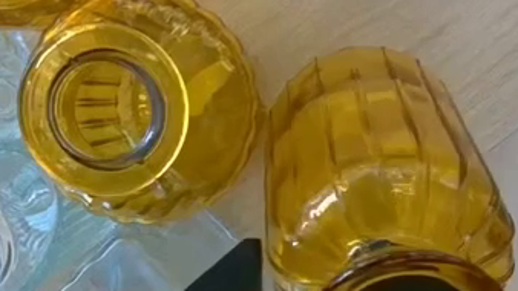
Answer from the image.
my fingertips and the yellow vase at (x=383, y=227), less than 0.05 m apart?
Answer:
Yes.
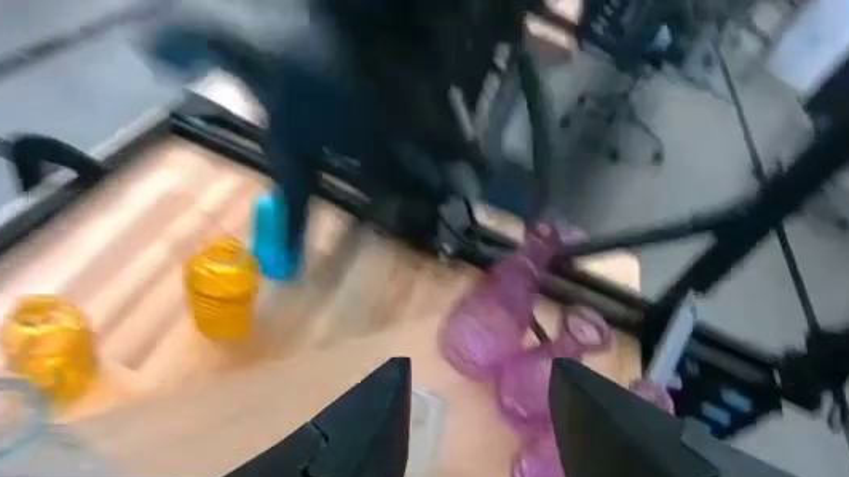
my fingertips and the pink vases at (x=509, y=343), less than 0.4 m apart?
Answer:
Yes.
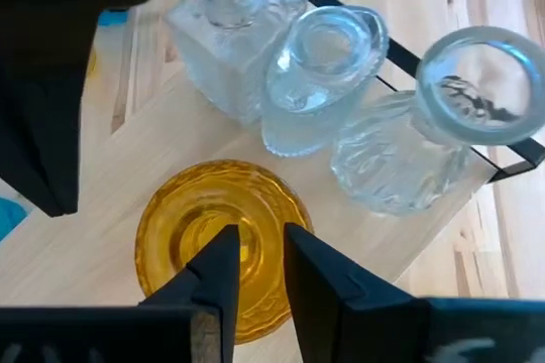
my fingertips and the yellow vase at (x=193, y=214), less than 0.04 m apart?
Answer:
Yes.
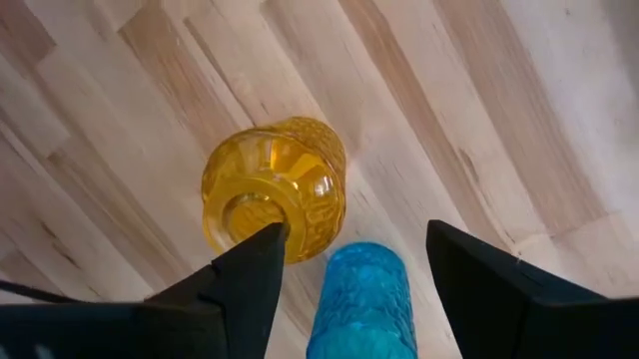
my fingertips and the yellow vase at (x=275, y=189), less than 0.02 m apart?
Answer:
No.
